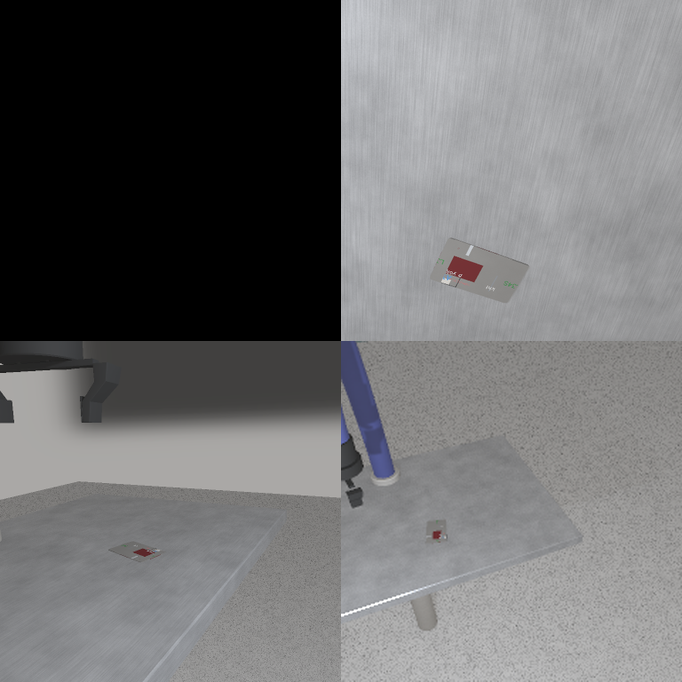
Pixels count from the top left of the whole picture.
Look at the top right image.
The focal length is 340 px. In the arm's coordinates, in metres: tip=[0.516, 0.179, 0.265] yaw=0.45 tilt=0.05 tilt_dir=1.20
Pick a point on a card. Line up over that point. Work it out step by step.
Card: at (478, 270)
Spot straight below the gripper: (489, 103)
Error right in the image ≈ -0.016 m
Error up in the image ≈ -0.167 m
Image right, in the arm's axes = (cos(yaw), sin(yaw)) = (cos(0.45), sin(0.45)) = (0.900, 0.435)
Image up, in the arm's axes = (-sin(yaw), cos(yaw)) = (-0.435, 0.900)
Move = error right × image right + error up × image up = -0.016 × (0.900, 0.435) + (-0.167) × (-0.435, 0.900) = (0.058, -0.157) m
New position = tip + move = (0.516, 0.179) + (0.058, -0.157) = (0.574, 0.022) m
Length of the move = √(0.058² + (-0.157)²) = 0.167 m
Lined up before the move (within 0.02 m)? 0.167 ≥ 0.02, so no
